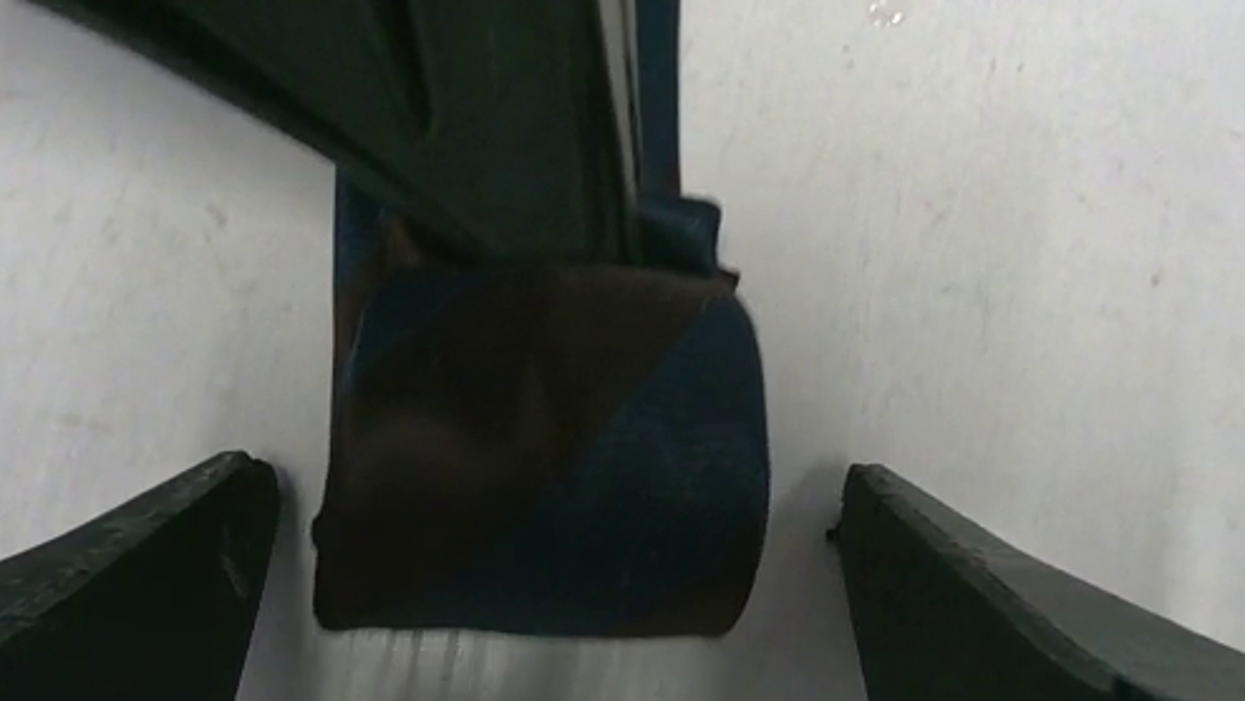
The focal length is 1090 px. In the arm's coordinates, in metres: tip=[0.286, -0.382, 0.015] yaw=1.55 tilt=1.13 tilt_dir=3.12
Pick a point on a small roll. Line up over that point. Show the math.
Small roll: pixel (548, 472)
Where the gripper would land: (551, 485)
Error right in the picture ≈ 0.001 m
Error up in the picture ≈ -0.003 m
Picture right, in the arm's axes = (cos(yaw), sin(yaw)) = (cos(1.55), sin(1.55)) = (0.021, 1.000)
Picture up, in the arm's axes = (-sin(yaw), cos(yaw)) = (-1.000, 0.021)
Move = error right * picture right + error up * picture up = 0.001 * (0.021, 1.000) + (-0.003) * (-1.000, 0.021) = (0.003, 0.001) m
Target = tip + move = (0.286, -0.382) + (0.003, 0.001) = (0.289, -0.381) m
Length of the move = sqrt(0.003^2 + 0.001^2) = 0.003 m
Lined up before moving (within 0.02 m)? 0.003 < 0.02, so yes
